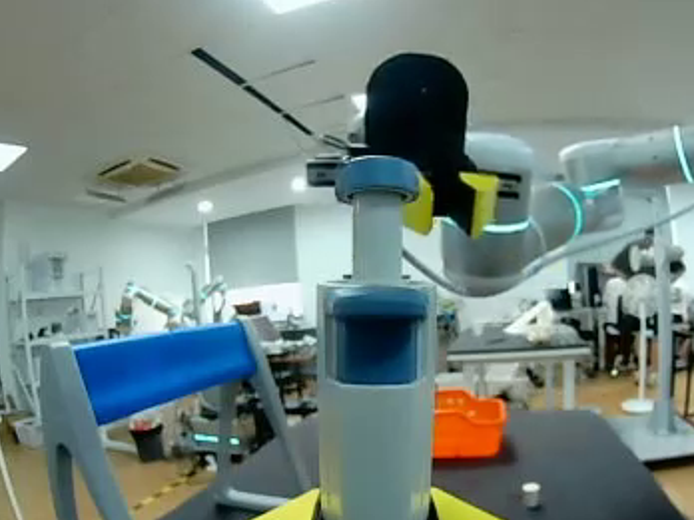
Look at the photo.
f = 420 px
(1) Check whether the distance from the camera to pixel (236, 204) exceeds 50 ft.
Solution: no
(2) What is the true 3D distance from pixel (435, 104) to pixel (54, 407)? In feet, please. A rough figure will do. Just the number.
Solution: 1
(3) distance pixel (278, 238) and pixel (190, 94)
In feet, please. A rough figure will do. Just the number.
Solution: 12
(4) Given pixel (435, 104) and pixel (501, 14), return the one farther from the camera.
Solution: pixel (501, 14)
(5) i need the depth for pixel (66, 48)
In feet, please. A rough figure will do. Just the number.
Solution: 6
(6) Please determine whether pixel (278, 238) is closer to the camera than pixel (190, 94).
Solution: no
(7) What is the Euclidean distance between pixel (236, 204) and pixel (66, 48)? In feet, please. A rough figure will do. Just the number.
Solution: 13
